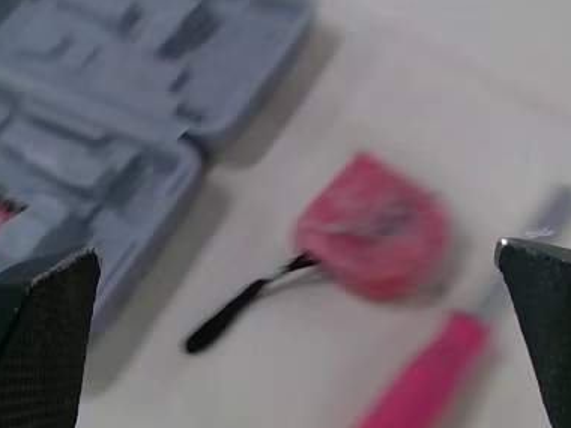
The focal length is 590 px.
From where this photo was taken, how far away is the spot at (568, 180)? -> 27.5 cm
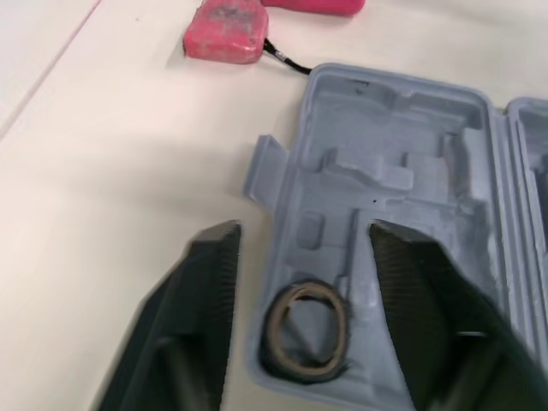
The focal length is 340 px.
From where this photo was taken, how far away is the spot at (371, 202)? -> 19.0 cm
